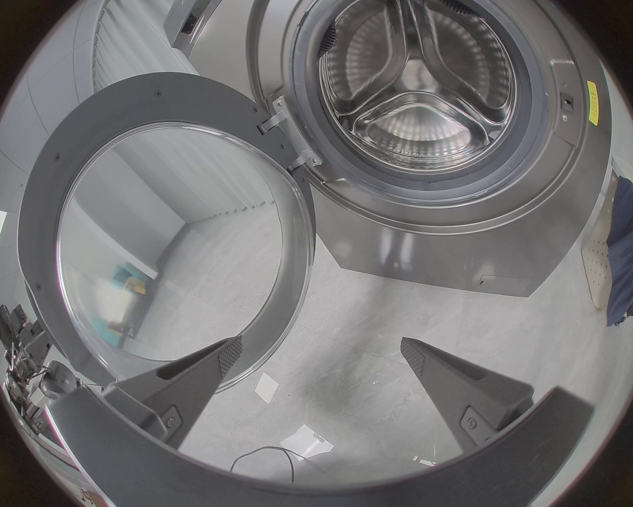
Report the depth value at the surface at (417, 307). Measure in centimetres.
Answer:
42.8 centimetres.
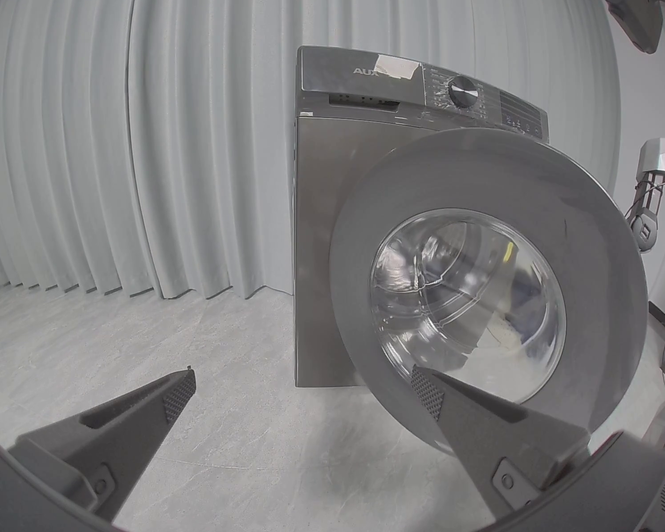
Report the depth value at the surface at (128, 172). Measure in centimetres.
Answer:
64.8 centimetres.
